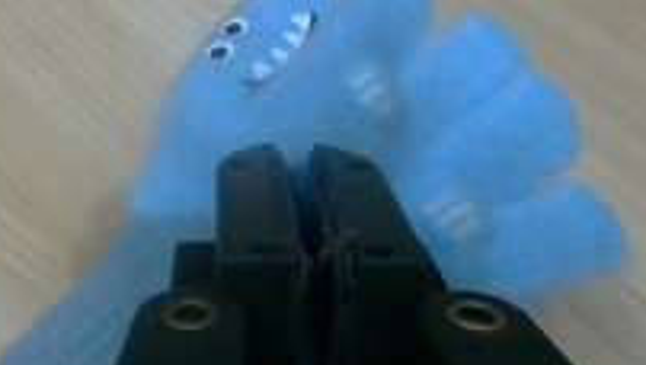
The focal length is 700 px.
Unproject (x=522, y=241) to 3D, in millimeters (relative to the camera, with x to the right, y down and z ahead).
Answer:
(35, 11, 132)

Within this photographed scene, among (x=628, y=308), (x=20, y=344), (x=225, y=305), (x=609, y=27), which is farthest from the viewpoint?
(x=609, y=27)

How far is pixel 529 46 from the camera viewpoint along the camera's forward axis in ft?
0.767

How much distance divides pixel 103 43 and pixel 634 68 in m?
0.168

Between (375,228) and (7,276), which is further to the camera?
(7,276)

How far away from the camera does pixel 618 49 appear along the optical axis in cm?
23.7

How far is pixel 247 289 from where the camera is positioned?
0.078 metres

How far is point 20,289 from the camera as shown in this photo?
0.584 feet

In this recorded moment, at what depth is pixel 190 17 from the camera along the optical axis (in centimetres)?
22.4

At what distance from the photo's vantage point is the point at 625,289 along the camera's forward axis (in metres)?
0.199

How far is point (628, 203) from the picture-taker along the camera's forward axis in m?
0.211

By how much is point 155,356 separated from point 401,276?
29 mm

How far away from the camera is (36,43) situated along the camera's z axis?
21.3 centimetres

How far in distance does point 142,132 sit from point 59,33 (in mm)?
48

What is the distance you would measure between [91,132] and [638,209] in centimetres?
15.9

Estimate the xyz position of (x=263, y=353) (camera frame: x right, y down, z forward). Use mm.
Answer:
(-7, 20, 79)
